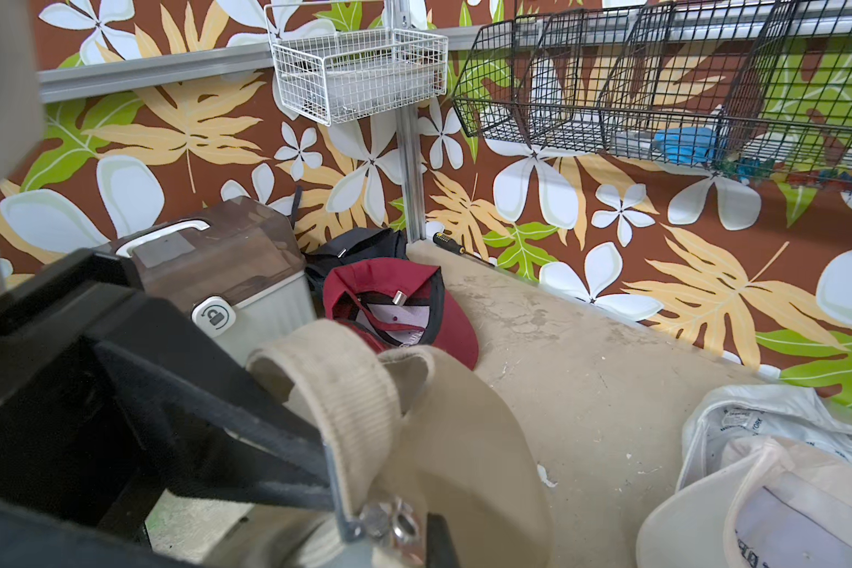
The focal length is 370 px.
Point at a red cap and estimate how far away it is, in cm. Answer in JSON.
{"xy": [386, 295], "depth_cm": 61.7}
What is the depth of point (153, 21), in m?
0.512
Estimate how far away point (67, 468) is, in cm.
8.8
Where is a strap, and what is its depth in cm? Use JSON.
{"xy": [323, 361], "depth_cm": 8.8}
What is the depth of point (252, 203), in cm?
62.5
